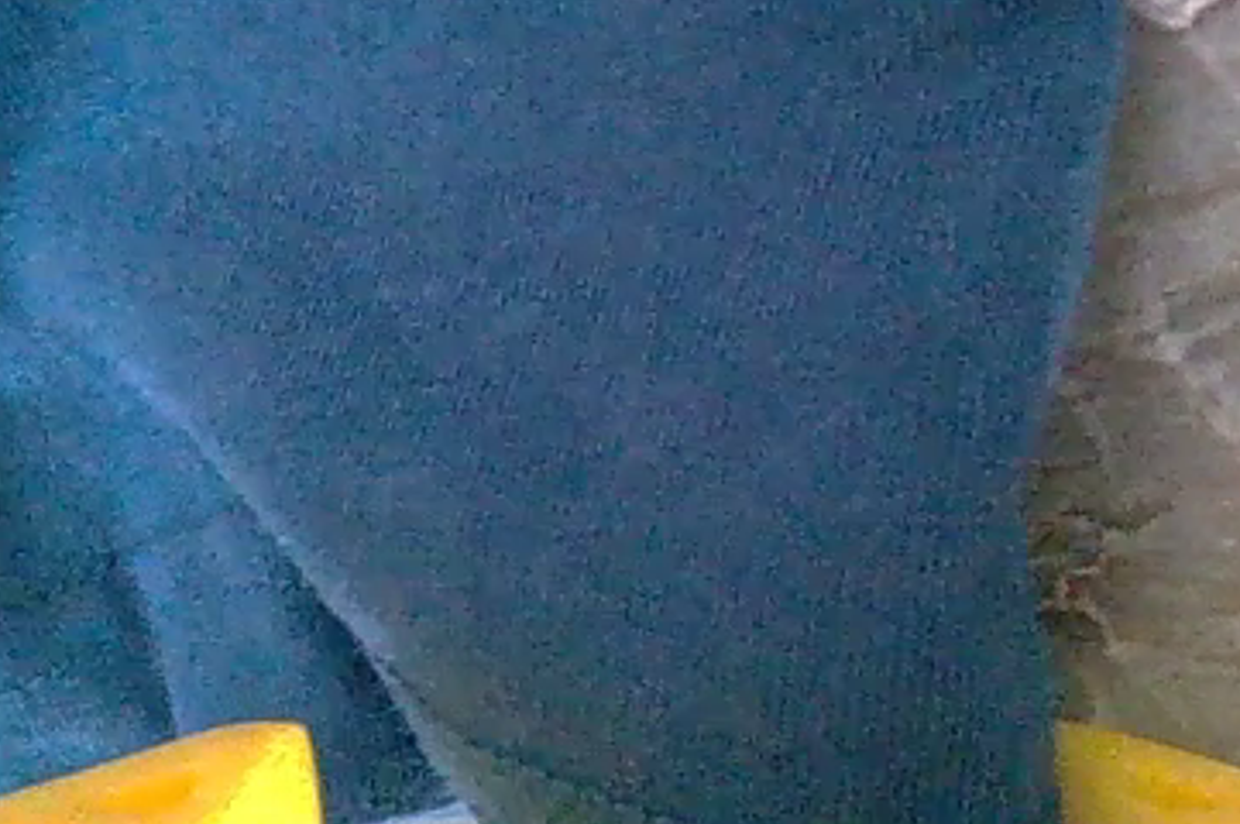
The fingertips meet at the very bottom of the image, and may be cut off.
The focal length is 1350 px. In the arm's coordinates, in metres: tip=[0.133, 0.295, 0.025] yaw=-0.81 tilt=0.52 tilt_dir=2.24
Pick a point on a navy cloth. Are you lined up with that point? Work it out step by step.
Navy cloth: at (334, 70)
Where the gripper would land: (661, 785)
Error right in the picture ~ -0.028 m
Error up in the picture ~ 0.046 m
Picture right, in the arm's axes = (cos(yaw), sin(yaw)) = (cos(-0.81), sin(-0.81)) = (0.689, -0.724)
Picture up, in the arm's axes = (-sin(yaw), cos(yaw)) = (0.724, 0.689)
Move = error right * picture right + error up * picture up = -0.028 * (0.689, -0.724) + 0.046 * (0.724, 0.689) = (0.014, 0.052) m
Target = tip + move = (0.133, 0.295) + (0.014, 0.052) = (0.147, 0.347) m
Distance to move = sqrt(0.014**2 + 0.052**2) = 0.054 m
Lined up (within 0.02 m)? 0.054 >= 0.02, so no
